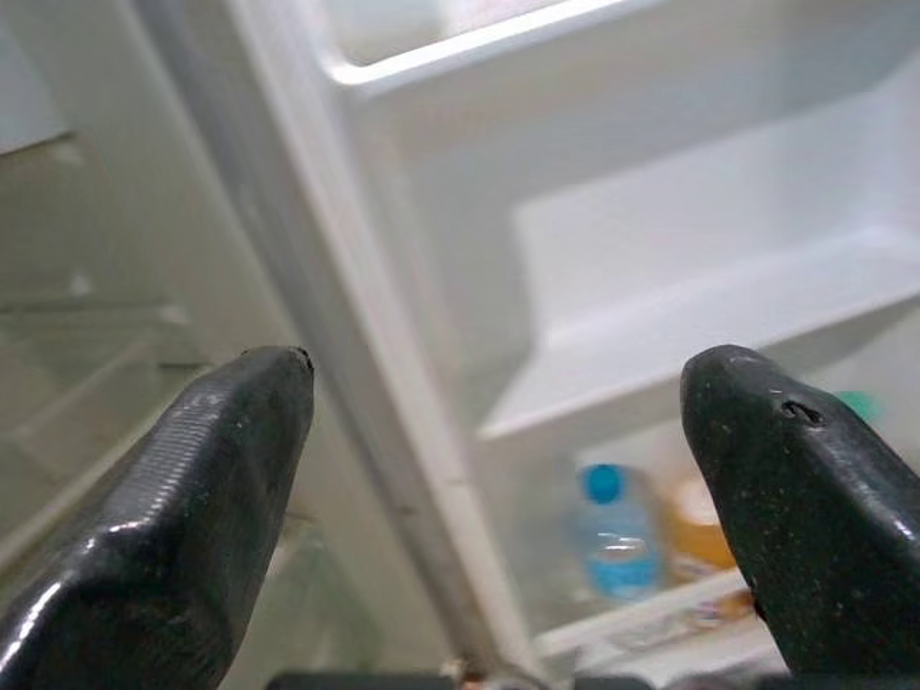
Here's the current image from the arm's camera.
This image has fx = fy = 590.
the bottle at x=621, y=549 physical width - 0.059 m
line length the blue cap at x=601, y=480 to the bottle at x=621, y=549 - 0.059 m
